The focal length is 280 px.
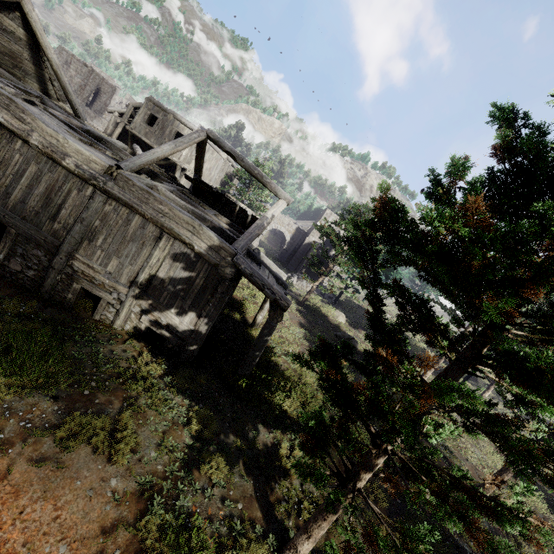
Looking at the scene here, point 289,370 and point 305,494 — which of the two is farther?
point 289,370

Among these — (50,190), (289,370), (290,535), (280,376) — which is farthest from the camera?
(289,370)

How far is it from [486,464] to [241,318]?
47.7 ft

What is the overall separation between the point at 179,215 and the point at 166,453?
6402 mm

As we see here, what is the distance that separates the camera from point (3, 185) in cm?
845

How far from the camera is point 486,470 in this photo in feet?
43.6

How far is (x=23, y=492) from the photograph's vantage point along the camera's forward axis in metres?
4.40

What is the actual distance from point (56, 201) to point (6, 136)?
2.27m

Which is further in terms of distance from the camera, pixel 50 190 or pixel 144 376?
pixel 50 190

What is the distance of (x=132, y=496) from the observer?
5.18 meters

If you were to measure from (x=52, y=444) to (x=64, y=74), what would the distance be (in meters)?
16.4

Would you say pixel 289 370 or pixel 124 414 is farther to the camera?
pixel 289 370

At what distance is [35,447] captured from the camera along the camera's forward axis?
4910mm

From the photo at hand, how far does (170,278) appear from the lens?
9016 millimetres

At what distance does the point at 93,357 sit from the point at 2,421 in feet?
8.40

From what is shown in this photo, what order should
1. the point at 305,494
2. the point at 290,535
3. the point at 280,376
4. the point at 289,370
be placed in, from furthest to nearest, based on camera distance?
the point at 289,370 → the point at 280,376 → the point at 305,494 → the point at 290,535

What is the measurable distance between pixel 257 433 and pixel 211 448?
154 cm

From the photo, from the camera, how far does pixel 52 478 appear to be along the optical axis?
4.72 m

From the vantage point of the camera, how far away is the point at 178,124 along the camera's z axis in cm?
2234

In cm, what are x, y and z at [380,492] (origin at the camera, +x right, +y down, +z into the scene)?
(324, 675, 869)

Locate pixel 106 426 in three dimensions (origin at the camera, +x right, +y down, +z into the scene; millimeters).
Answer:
(-3546, 3098, 5746)

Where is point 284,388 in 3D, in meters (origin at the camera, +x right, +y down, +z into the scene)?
(0.28, 4.24, 10.57)

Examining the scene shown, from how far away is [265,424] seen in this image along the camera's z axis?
336 inches
